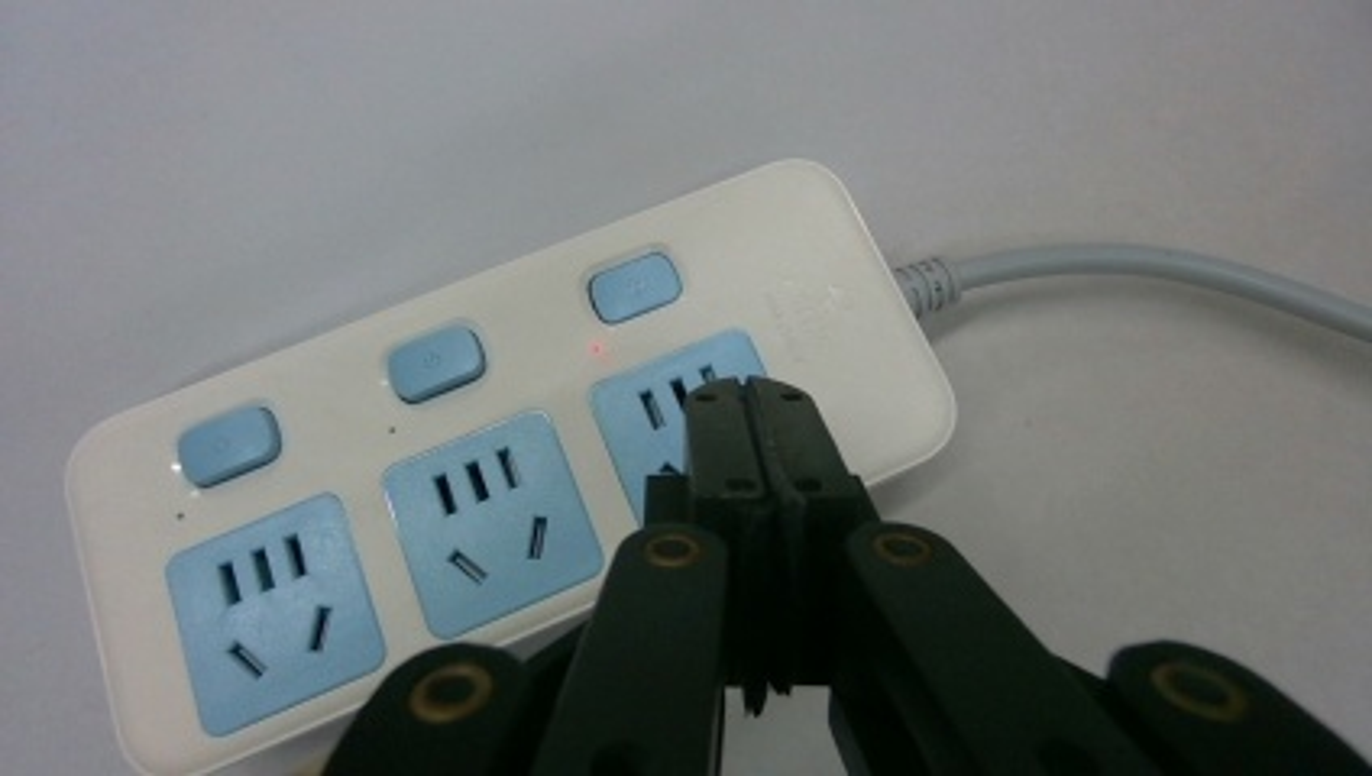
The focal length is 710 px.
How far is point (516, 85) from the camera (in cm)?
18.9
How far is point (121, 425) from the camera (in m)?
0.136
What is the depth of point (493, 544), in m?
0.130
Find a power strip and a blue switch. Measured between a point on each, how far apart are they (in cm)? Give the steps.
Power strip: pixel (364, 502), depth ≈ 13.2 cm
Blue switch: pixel (224, 444), depth ≈ 13.2 cm
Offset in the image plane ≈ 2.9 cm
Depth offset = 13.2 - 13.2 = 0.0 cm
Straight-line distance = sqrt(offset in the image plane^2 + depth offset^2) = sqrt(2.9^2 + 0.0^2) = 2.9 cm
